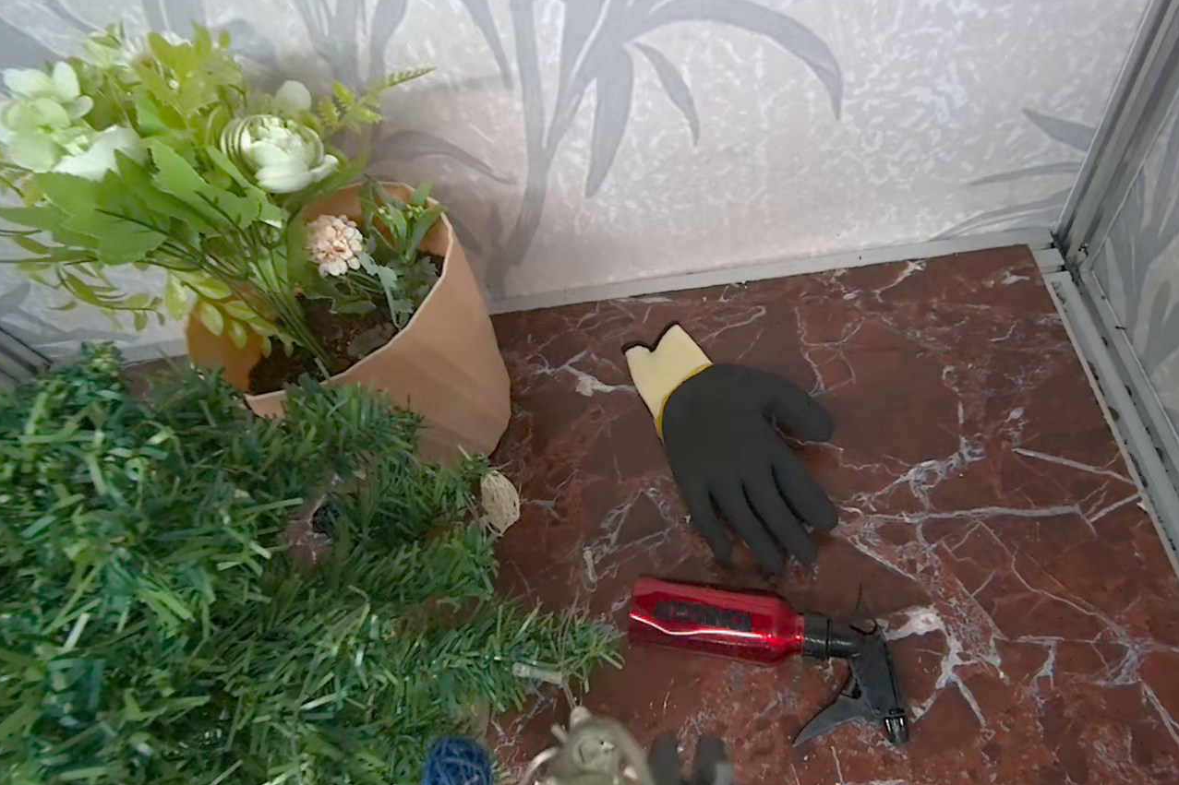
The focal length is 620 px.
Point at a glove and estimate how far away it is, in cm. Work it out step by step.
Location: (715, 404)
Edges: (673, 473), (822, 409)
Span in the image = √((822 - 673)² + (473 - 409)²) = 162 px
Real span ≈ 13.1 cm
Distance = focal length × real span / span in the image = 620 × 13.1 / 162 = 50.1 cm
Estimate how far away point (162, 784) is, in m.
0.194
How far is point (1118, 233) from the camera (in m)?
0.591
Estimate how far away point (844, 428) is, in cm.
53.3
